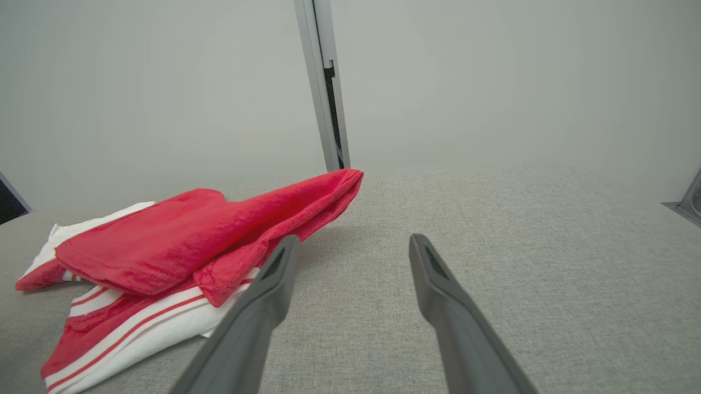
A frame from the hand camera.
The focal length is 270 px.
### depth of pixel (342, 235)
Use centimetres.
About 27.5 centimeters.

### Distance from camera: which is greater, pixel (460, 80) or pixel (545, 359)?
That's pixel (460, 80).

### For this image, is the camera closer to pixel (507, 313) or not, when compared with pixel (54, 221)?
Yes.

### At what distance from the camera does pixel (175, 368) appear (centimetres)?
17.8 centimeters or so.

